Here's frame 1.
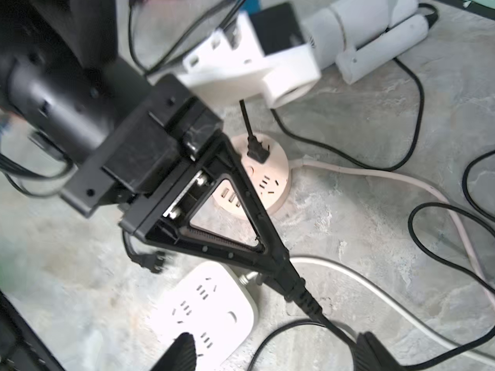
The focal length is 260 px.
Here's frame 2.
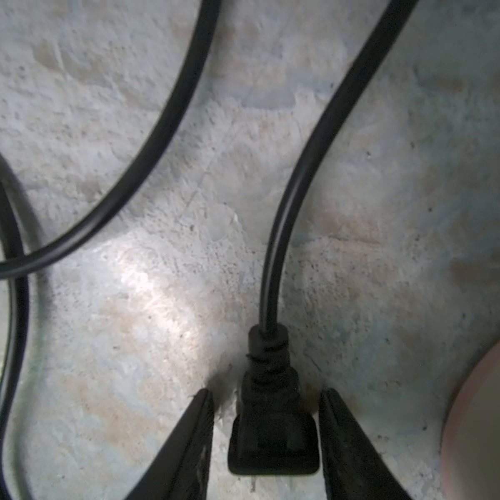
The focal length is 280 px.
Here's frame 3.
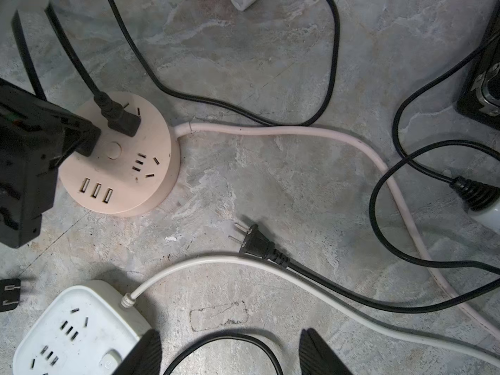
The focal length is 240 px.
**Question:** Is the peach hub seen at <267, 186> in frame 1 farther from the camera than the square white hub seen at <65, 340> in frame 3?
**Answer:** Yes

